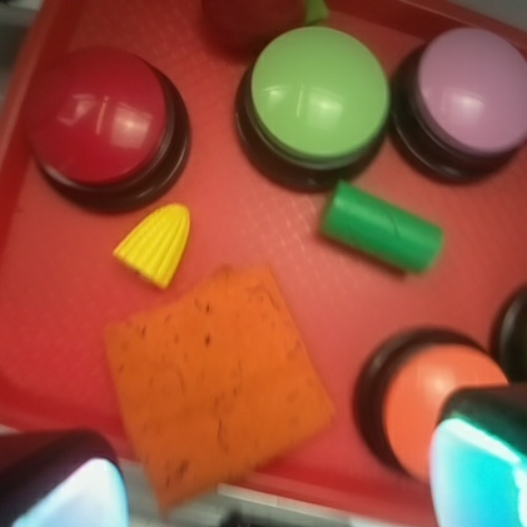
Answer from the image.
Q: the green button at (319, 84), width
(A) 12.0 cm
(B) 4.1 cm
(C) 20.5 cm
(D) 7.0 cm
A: (D)
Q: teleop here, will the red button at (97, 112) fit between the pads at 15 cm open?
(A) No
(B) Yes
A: (B)
